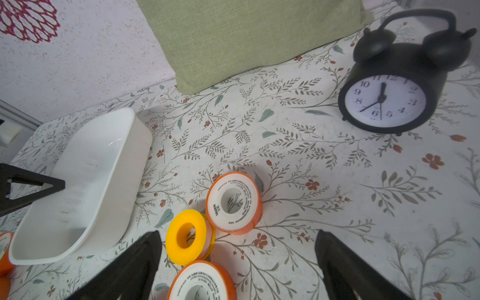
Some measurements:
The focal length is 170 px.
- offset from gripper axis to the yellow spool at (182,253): 0.068 m left and 0.110 m down
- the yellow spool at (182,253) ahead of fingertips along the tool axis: 0.064 m
